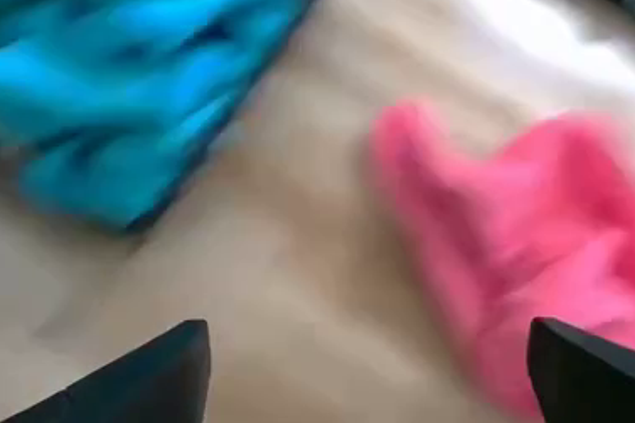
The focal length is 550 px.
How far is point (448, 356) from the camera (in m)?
0.329
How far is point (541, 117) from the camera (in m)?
0.378
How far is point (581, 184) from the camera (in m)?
0.335
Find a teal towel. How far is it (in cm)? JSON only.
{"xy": [106, 39], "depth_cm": 25.7}
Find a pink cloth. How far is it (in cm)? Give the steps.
Location: (541, 233)
Edge pixels: (428, 286), (622, 170)
Size in pixels = √((622 - 428)² + (286 - 170)²) = 226 px
Physical size ≈ 13.6 cm
Distance from the camera = focal length · physical size / size in pixels = 550 · 13.6 / 226 = 33.1 cm
